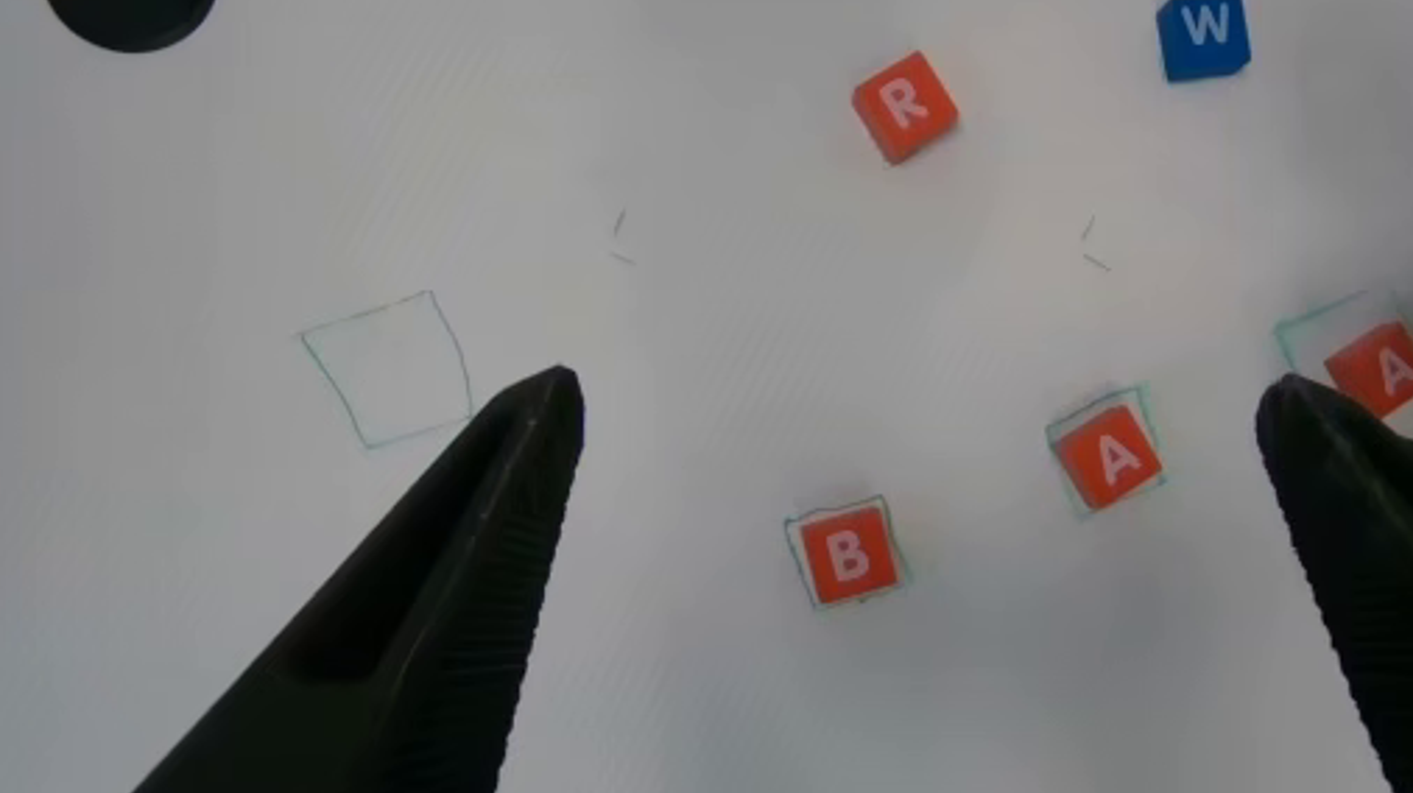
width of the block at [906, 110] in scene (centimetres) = 3.2
